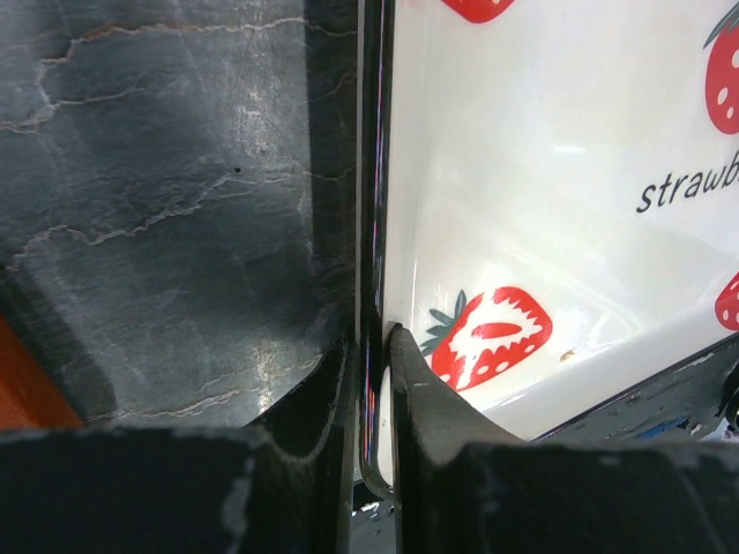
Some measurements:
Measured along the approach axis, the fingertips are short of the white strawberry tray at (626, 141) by 2 inches.
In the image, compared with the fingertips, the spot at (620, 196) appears higher.
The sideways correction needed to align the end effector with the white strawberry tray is 3 inches to the right.
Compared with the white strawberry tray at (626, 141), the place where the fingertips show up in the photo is lower.
